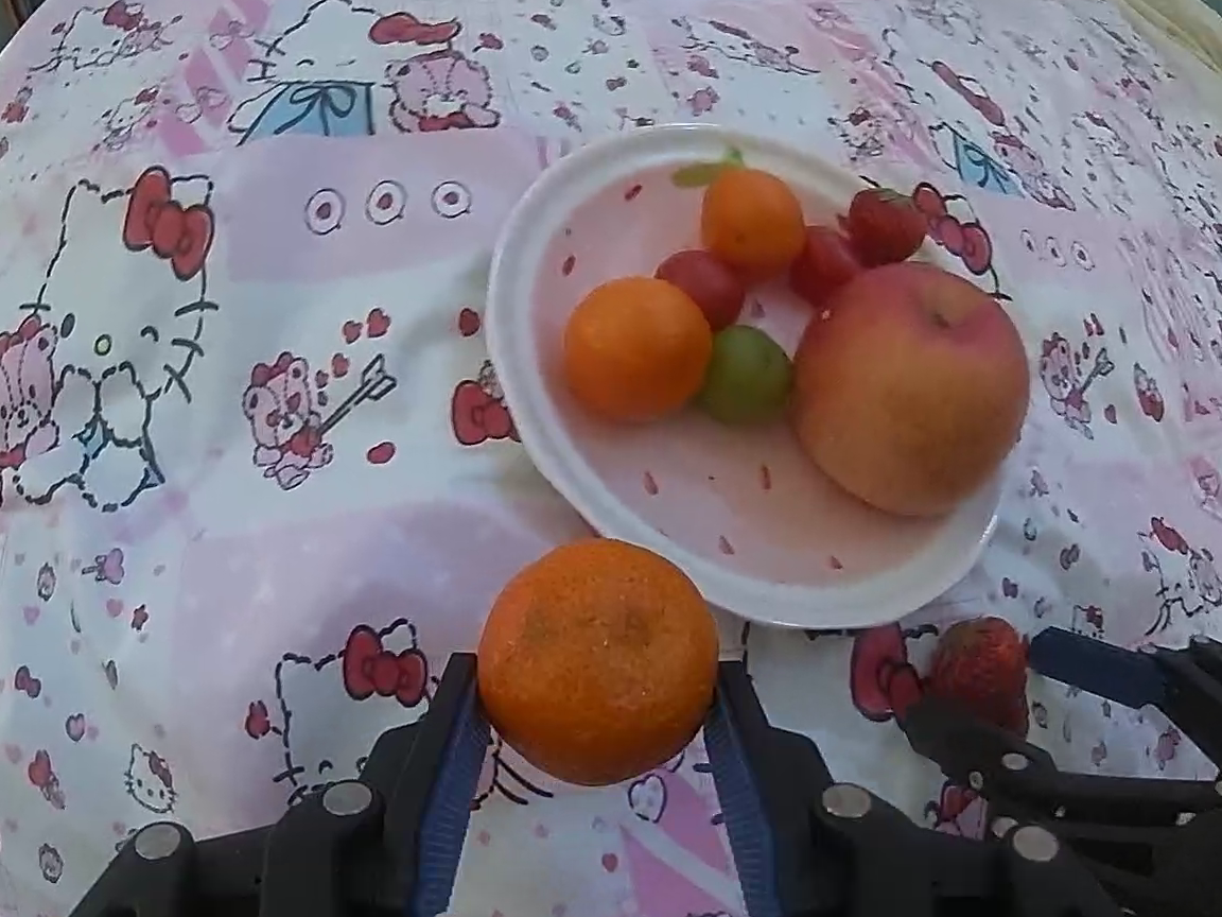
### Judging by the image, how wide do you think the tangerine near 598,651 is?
0.040 metres.

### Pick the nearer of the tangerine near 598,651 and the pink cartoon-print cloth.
The tangerine.

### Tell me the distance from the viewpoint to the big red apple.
0.162 metres.

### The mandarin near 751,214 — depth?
0.205 metres.

